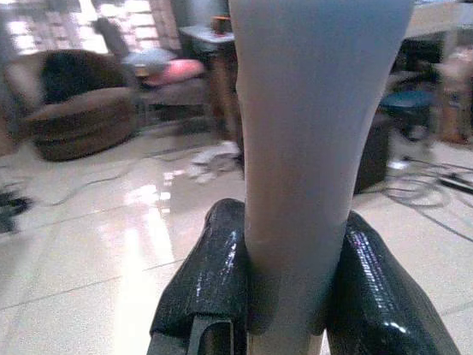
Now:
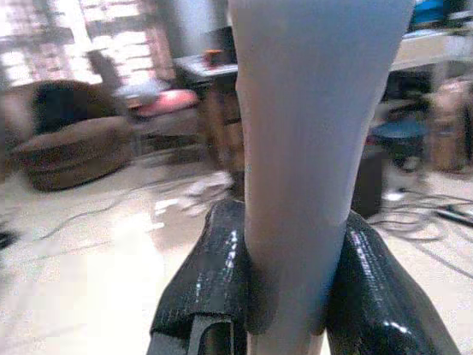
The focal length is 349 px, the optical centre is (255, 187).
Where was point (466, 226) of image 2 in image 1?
[469, 193]
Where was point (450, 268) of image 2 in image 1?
[451, 232]
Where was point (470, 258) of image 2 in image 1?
[471, 224]
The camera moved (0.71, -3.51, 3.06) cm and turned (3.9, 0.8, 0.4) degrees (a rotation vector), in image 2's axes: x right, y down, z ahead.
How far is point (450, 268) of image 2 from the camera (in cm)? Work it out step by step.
In image 1: (451, 232)
Lens distortion: small
With the camera's turn undone = (451, 232) rotated by (-3.9, -0.8, -0.4) degrees = (447, 255)
Shift in y = 255 - 268 = -13 px
Pixels from centre = 255 - 187 = 68 px
Depth = (focal length * move down - pixels from centre * move ahead) / shift = (349 * (-3.51) - 68 * 3.06) / (-13) = (-1224.99 - 208.08) / (-13) = -1433.07 / (-13) = 110.2 cm
